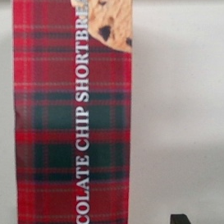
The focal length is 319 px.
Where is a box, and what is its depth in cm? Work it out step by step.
Location: (71, 134)
Endpoints: (15, 133), (130, 133)
Size in the image = 130 - 15 = 115 px
True size ≈ 4.2 cm
Depth = focal length × true size / size in the image = 319 × 4.2 / 115 = 11.7 cm
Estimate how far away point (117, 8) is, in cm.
11.4
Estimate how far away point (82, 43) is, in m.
0.115
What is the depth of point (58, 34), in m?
0.114
